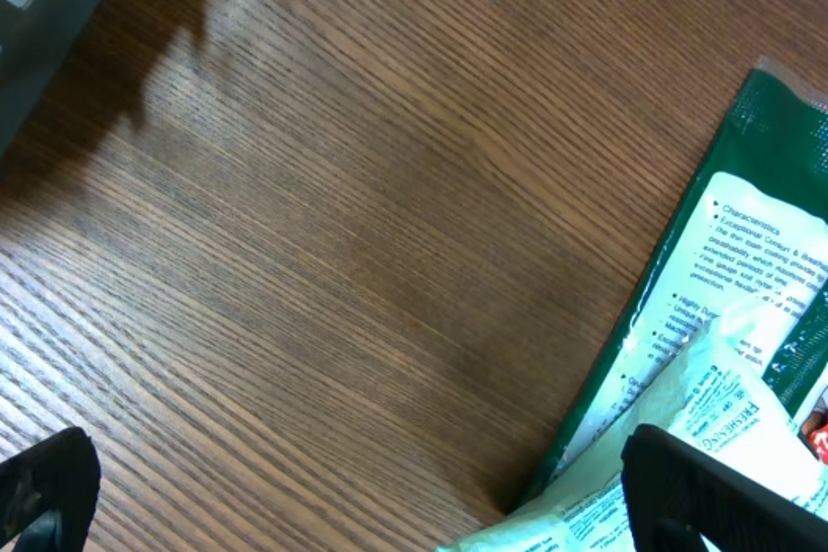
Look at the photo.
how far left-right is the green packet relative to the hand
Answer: Right: 137 mm.
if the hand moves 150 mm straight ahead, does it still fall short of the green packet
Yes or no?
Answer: No.
